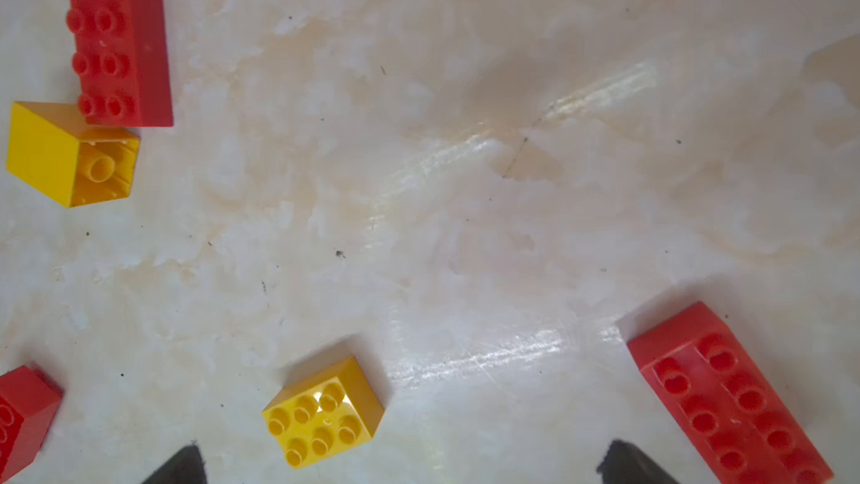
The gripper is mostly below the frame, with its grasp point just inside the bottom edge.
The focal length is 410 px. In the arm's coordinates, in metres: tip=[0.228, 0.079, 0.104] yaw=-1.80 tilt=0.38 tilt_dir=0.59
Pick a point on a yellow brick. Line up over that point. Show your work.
Yellow brick: pixel (322, 416)
Going straight down, the gripper lands at: (458, 308)
Error right in the image ≈ -0.058 m
Error up in the image ≈ -0.047 m
Image right, in the arm's axes = (cos(yaw), sin(yaw)) = (cos(-1.80), sin(-1.80)) = (-0.227, -0.974)
Image up, in the arm's axes = (-sin(yaw), cos(yaw)) = (0.974, -0.227)
Move = error right × image right + error up × image up = -0.058 × (-0.227, -0.974) + (-0.047) × (0.974, -0.227) = (-0.033, 0.067) m
New position = tip + move = (0.228, 0.079) + (-0.033, 0.067) = (0.195, 0.146) m
Length of the move = √((-0.033)² + 0.067²) = 0.075 m
Lined up before the move (within 0.02 m)? 0.075 ≥ 0.02, so no
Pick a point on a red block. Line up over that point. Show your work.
Red block: pixel (713, 388)
Going straight down, the gripper lands at: (458, 308)
Error right in the image ≈ 0.093 m
Error up in the image ≈ -0.012 m
Image right, in the arm's axes = (cos(yaw), sin(yaw)) = (cos(-1.80), sin(-1.80)) = (-0.227, -0.974)
Image up, in the arm's axes = (-sin(yaw), cos(yaw)) = (0.974, -0.227)
Move = error right × image right + error up × image up = 0.093 × (-0.227, -0.974) + (-0.012) × (0.974, -0.227) = (-0.033, -0.088) m
New position = tip + move = (0.228, 0.079) + (-0.033, -0.088) = (0.195, -0.009) m
Length of the move = √((-0.033)² + (-0.088)²) = 0.094 m
Lined up before the move (within 0.02 m)? 0.094 ≥ 0.02, so no
